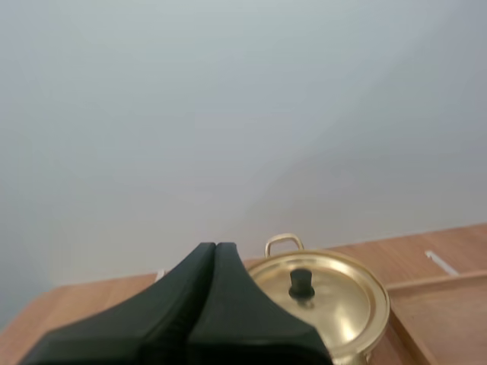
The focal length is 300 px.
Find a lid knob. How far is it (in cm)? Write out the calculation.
Position in the image: (301, 290)
Edges: (302, 268), (302, 299)
Apparent size = 299 - 268 = 31 px
Actual size ~ 3.1 cm
Depth = focal length * actual size / apparent size = 300 * 3.1 / 31 = 30.0 cm
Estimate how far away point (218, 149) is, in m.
0.468
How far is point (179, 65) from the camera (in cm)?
42.2
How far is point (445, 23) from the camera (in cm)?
42.9
